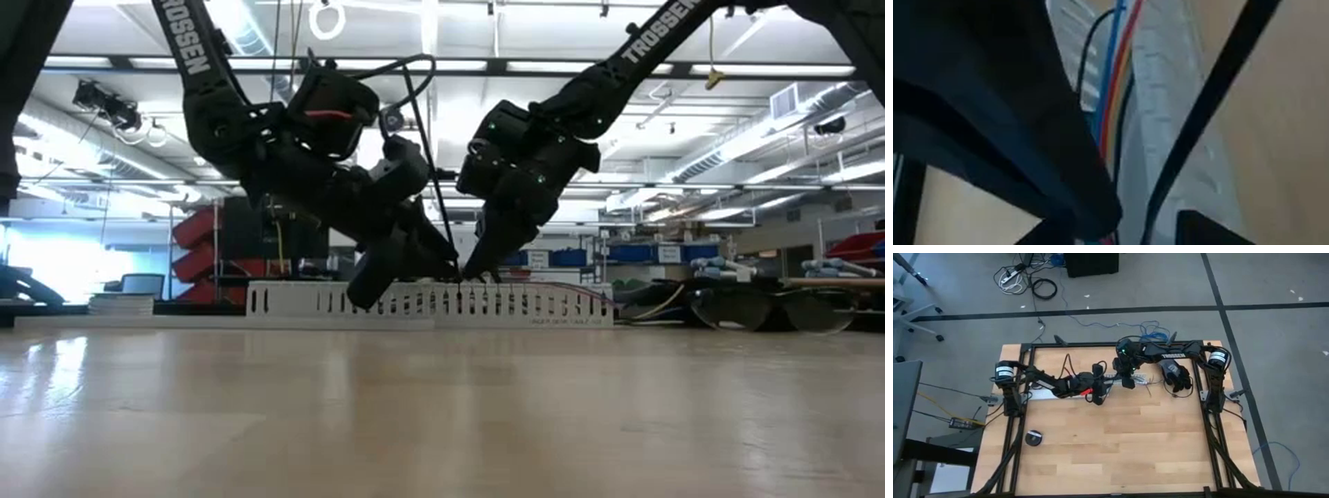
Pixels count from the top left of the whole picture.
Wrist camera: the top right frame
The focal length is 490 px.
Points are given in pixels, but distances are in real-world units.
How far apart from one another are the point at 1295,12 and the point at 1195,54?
0.040m

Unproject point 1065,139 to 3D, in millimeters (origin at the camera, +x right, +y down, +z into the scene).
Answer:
(-11, 4, 117)

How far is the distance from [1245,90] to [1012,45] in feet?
0.330

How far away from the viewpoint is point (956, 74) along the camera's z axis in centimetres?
11.0

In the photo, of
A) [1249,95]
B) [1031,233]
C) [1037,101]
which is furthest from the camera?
[1249,95]

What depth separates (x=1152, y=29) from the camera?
0.190 metres

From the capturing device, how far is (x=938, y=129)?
0.118 meters

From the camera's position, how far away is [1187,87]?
0.181 m

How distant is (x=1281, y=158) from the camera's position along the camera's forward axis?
0.161 meters

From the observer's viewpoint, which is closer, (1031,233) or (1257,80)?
(1031,233)

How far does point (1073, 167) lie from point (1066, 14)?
121 mm

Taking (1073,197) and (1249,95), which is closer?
(1073,197)

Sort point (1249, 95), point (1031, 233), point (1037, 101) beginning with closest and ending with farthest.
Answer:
point (1031, 233) → point (1037, 101) → point (1249, 95)

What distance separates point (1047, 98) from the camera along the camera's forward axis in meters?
0.116

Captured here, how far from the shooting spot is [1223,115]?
0.186 meters

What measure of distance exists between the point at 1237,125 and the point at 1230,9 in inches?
2.19

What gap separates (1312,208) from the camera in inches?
5.79

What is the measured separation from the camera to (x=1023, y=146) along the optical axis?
0.379 feet

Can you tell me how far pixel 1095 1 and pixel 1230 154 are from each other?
0.146 m

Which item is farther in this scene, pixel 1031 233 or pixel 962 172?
pixel 962 172

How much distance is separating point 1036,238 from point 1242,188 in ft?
0.327

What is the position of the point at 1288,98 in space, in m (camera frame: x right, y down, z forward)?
(0.060, -0.008, 0.169)

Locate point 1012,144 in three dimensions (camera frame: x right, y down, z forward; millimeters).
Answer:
(-24, 5, 116)
